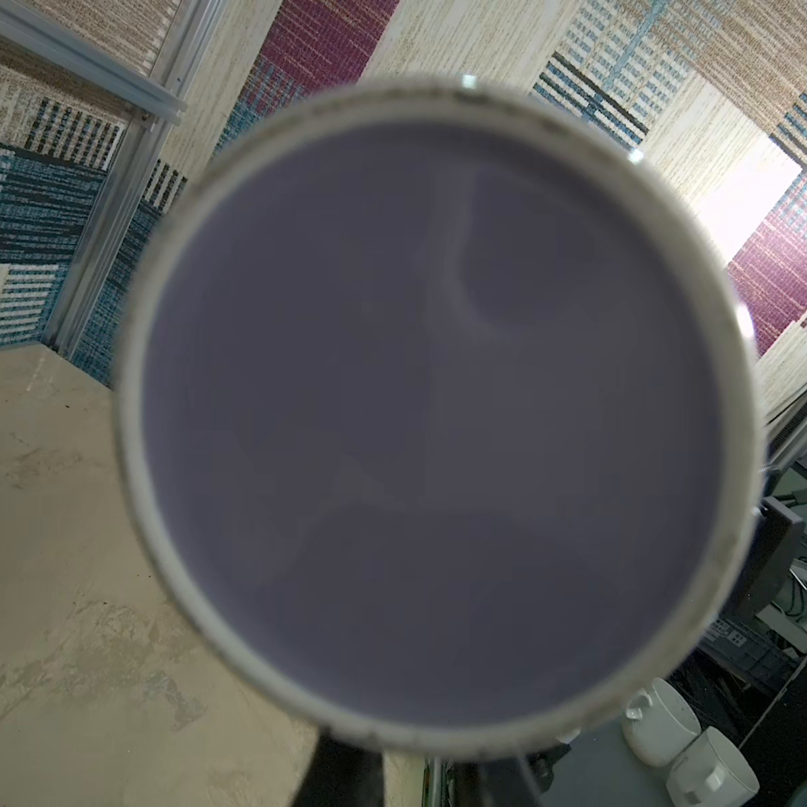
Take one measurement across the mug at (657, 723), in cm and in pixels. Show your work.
Actual span ~ 11.6 cm
Opposite edges: (631, 748), (684, 699)
Apparent span = sqrt((684 - 631)**2 + (748 - 699)**2) = 72 px
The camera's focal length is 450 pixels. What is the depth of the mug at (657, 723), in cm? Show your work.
Distance = focal length * actual span / apparent span = 450 * 11.6 / 72 = 72.5 cm
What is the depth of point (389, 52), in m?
0.606
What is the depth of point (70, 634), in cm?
39.6
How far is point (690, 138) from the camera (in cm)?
60.8
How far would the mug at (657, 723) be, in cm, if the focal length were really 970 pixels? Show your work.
Distance = focal length * actual span / apparent span = 970 * 11.6 / 72 = 156.3 cm
